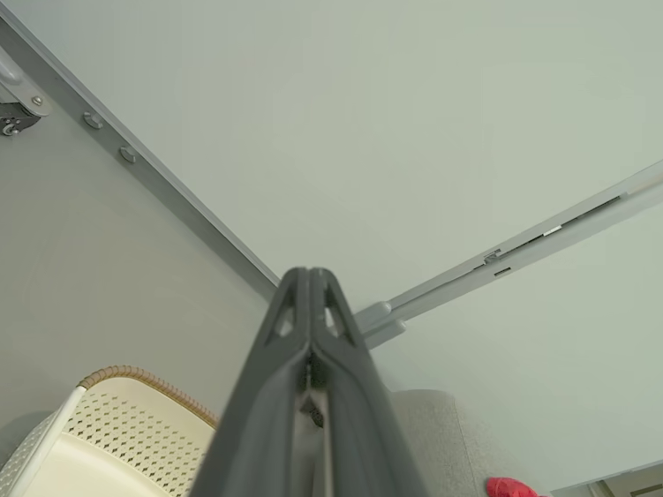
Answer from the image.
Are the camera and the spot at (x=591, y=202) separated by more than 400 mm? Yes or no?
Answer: Yes.
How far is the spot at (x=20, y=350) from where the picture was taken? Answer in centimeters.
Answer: Roughly 48.6 cm.
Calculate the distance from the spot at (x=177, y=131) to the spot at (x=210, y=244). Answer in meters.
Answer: Looks like 0.260 m.
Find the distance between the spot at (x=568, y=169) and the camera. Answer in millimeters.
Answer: Around 799 mm.
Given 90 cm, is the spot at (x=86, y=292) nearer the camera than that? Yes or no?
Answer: Yes.
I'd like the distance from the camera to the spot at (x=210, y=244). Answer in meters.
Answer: Around 0.918 m.
